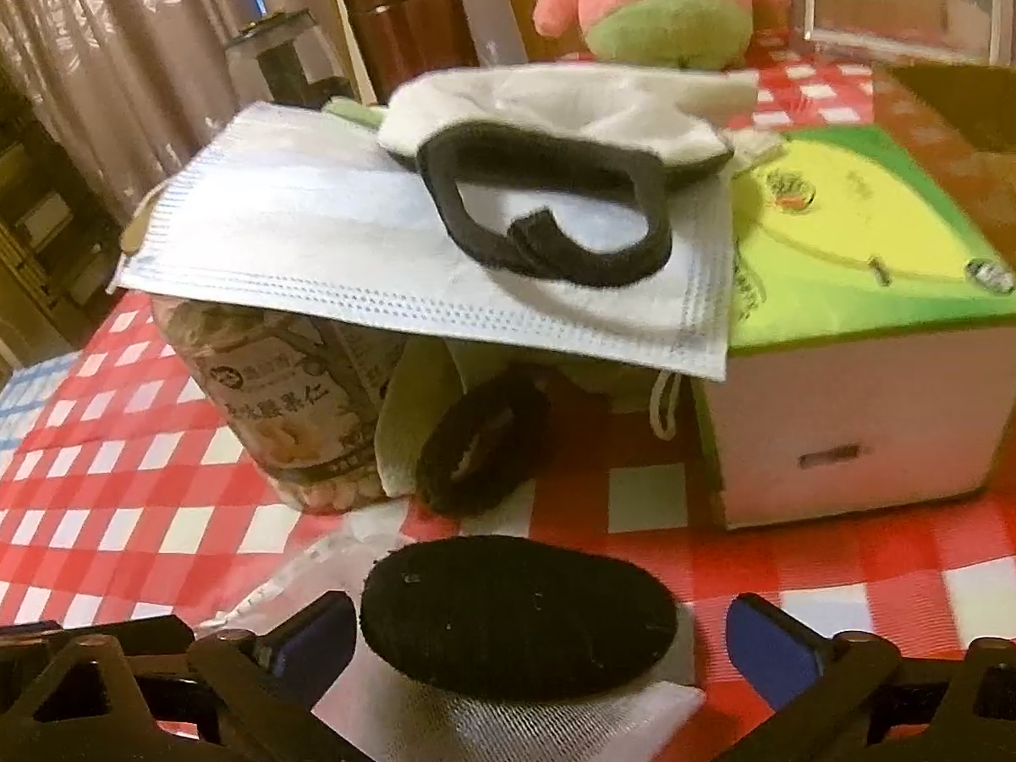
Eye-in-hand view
A robot reported the face mask at [407, 244] as the less distant object compared with the brown canister at [407, 15]. Was that report accurate?

yes

Pulled directly away from the camera, would the black strap at [550, 151] lead the way ahead of the brown canister at [407, 15]?

no

